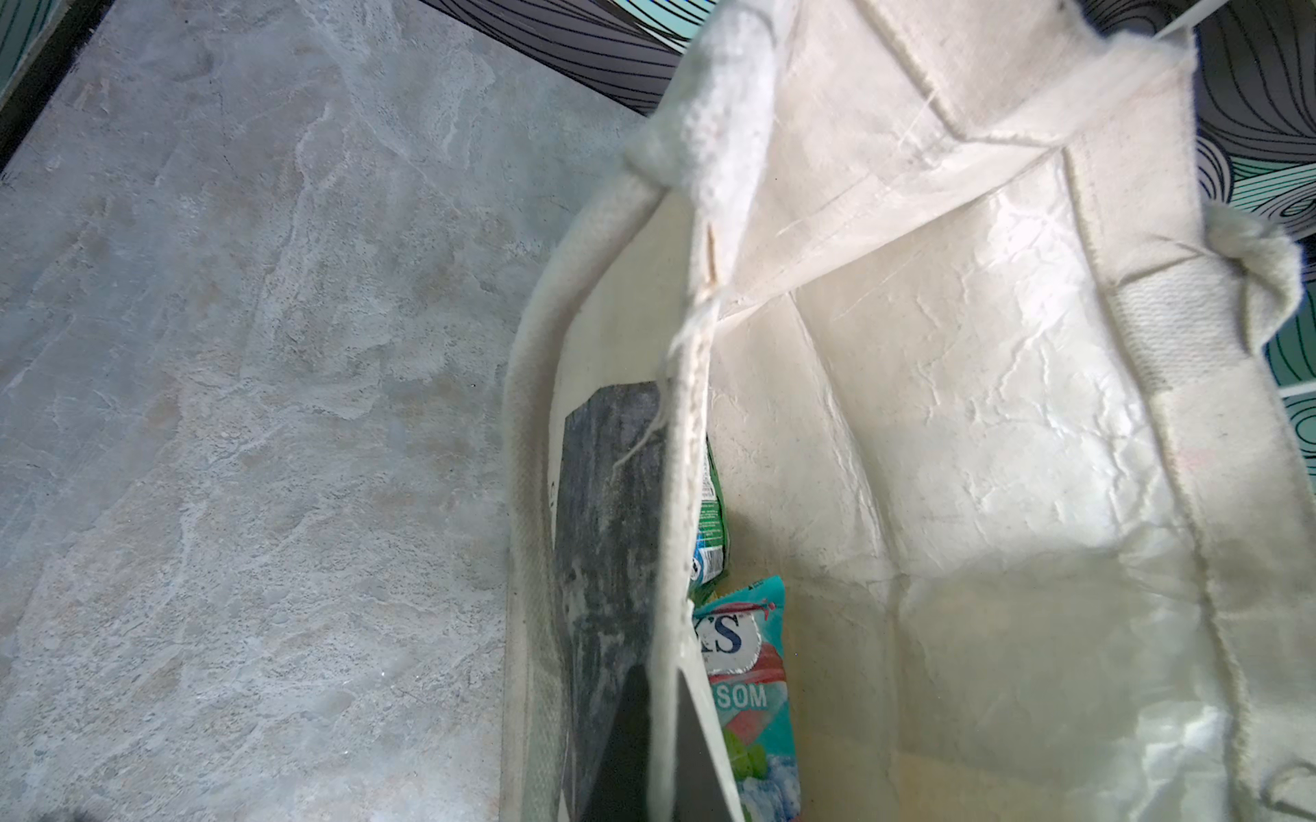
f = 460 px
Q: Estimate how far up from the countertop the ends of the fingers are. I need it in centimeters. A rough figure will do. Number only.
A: 23
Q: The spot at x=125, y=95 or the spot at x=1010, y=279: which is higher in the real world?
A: spot at x=1010, y=279
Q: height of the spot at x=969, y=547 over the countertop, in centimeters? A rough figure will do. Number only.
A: 18
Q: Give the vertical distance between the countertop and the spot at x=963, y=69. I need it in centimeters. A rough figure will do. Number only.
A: 29
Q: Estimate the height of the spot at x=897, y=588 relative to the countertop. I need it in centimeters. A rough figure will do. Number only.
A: 14
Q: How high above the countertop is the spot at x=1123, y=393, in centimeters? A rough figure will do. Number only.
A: 25
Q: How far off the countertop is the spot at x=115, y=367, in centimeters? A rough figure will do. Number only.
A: 0
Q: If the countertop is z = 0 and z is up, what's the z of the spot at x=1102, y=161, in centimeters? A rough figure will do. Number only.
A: 28
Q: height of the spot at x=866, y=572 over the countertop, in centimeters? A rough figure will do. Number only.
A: 12
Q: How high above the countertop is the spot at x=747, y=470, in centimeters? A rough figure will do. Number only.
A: 6
